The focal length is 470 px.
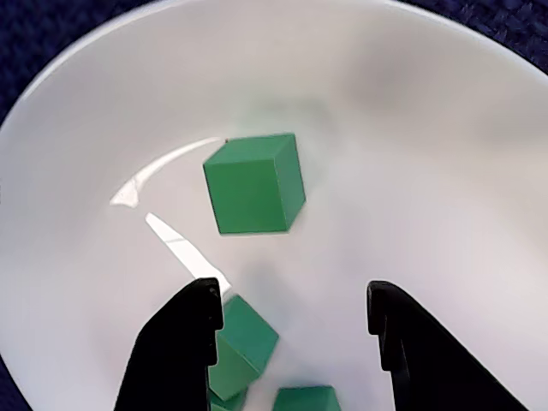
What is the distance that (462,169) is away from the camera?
139 mm

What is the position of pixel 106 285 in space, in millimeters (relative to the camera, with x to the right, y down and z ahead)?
(-87, 36, 184)

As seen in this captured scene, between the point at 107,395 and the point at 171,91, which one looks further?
the point at 107,395

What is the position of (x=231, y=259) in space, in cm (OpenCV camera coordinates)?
(-2.8, 2.1, 17.2)

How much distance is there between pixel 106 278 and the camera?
0.18 m

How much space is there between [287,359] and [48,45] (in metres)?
0.16

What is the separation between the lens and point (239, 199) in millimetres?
133

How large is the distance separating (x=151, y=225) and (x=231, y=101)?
0.06 m

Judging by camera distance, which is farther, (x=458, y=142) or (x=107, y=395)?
(x=107, y=395)

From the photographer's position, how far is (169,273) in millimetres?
182

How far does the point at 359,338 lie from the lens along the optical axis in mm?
174

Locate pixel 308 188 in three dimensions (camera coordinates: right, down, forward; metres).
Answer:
(0.000, -0.005, 0.156)

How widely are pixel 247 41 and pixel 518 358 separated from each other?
152 mm

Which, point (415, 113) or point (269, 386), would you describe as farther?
point (269, 386)

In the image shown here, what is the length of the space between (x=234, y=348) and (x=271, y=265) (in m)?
0.03

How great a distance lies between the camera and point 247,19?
0.370 ft

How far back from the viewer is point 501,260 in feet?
0.49

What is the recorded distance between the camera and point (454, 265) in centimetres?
15.4

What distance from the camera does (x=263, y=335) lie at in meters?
0.17

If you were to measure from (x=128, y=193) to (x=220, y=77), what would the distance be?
2.63 inches

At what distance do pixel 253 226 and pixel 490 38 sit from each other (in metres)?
0.09
